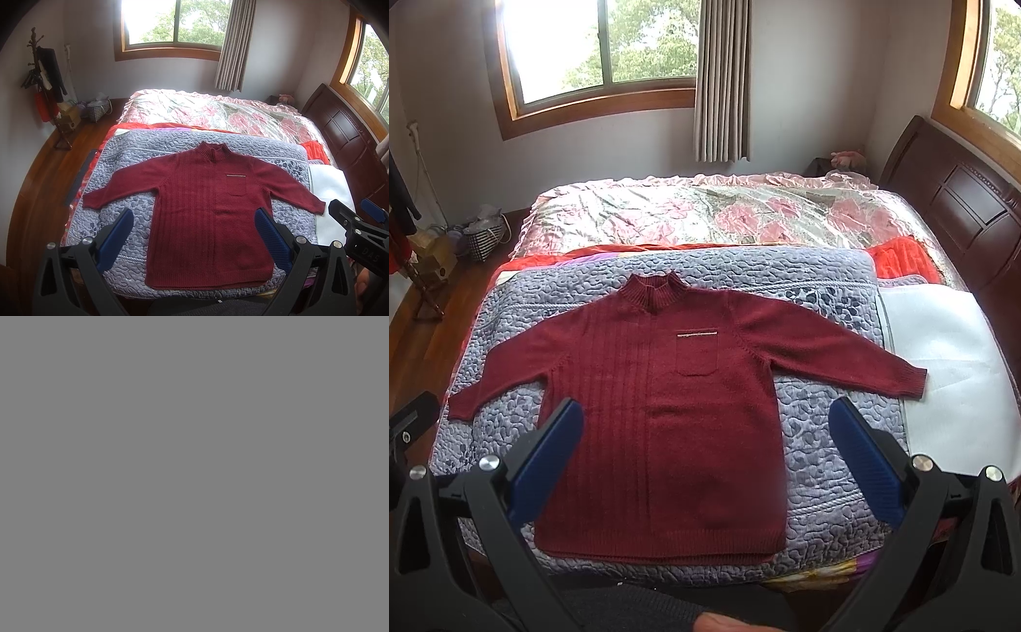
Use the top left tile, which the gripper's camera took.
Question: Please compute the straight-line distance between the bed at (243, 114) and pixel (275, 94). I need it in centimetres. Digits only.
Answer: 107.8

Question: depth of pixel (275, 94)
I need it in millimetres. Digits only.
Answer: 1899

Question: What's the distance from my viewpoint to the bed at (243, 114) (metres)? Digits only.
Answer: 1.349

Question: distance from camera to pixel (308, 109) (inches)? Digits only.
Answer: 54.8

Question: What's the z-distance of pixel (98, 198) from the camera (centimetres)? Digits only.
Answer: 59.6

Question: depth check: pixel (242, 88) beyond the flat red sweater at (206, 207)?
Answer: Yes

